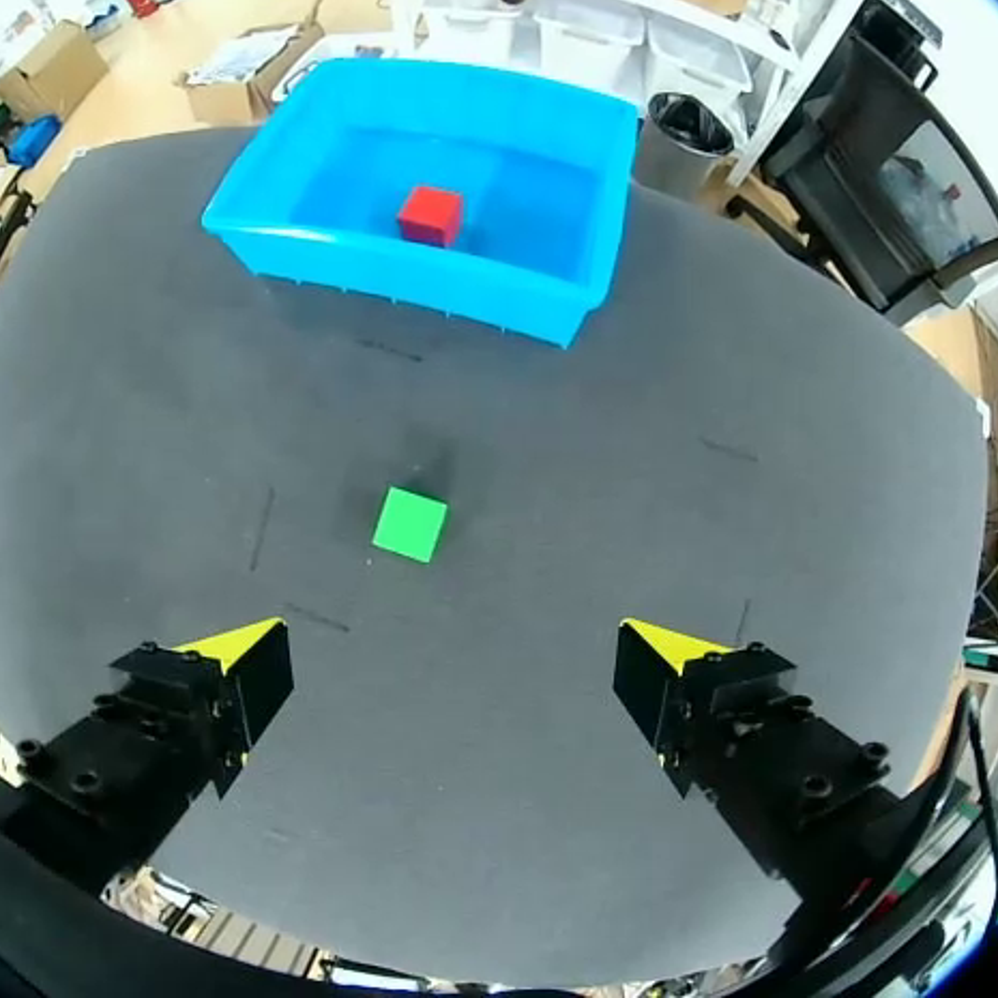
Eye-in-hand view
Input: need width of the green cube @ <411, 524>
Round it.
Output: Approximately 0.03 meters.
Input: What depth would a depth sensor at the camera report for the red cube @ <432, 213>? Round it.
Output: Approximately 0.23 meters.
Input: Find the distance between the green cube @ <411, 524> and the camera. Round it.
Output: Approximately 0.22 meters.
Input: Estimate the real-world distance between the red cube @ <432, 213> and the green cube @ <411, 524>. Round it.
Output: Approximately 0.18 meters.
